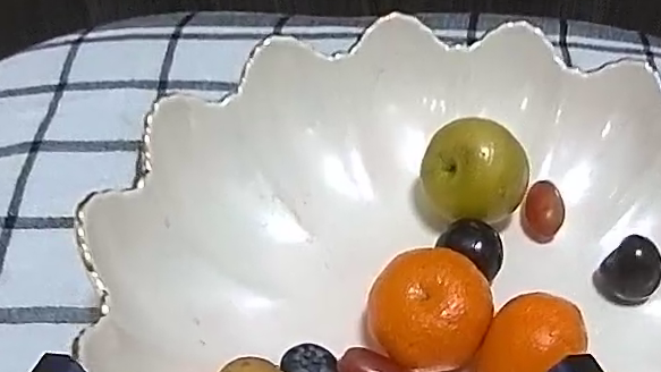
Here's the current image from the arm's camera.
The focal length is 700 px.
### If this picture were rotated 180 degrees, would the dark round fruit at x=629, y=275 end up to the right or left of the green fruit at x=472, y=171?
Left.

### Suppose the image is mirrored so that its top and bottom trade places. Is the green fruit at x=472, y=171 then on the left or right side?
Right.

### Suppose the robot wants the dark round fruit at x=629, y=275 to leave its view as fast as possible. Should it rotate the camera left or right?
Left.

